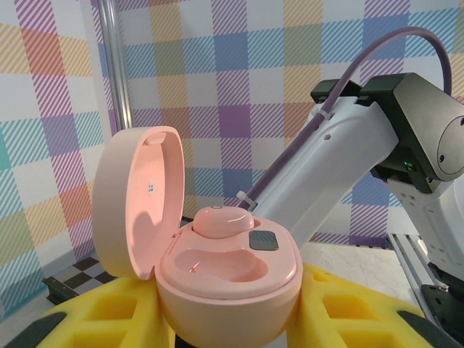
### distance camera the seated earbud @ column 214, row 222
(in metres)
0.09 metres.

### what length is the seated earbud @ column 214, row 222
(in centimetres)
2 centimetres.

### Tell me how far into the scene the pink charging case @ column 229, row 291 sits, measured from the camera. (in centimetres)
6 centimetres.

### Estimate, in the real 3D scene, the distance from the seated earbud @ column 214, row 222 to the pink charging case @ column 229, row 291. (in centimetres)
3 centimetres.

